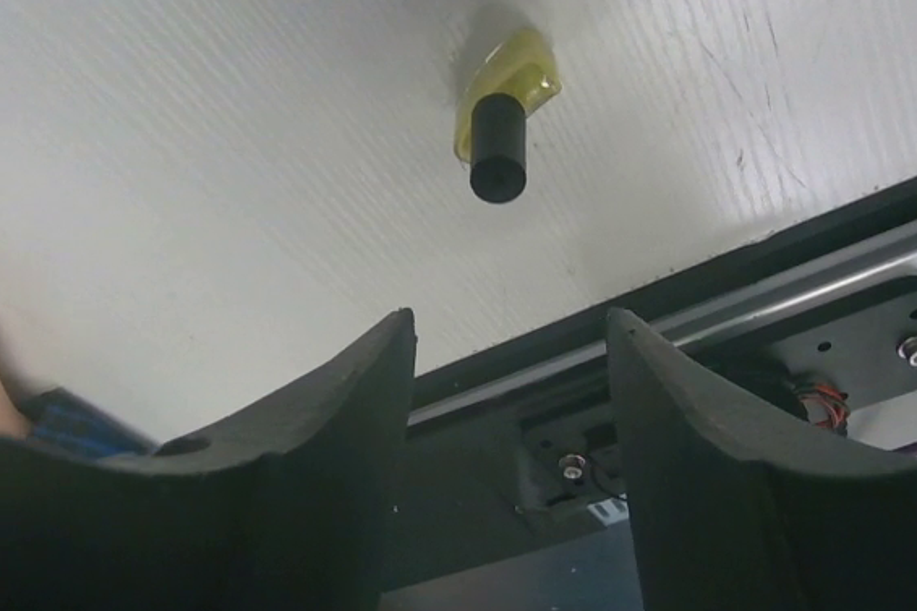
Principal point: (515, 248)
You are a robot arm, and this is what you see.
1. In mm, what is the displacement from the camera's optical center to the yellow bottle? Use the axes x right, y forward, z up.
(0, 182, 48)
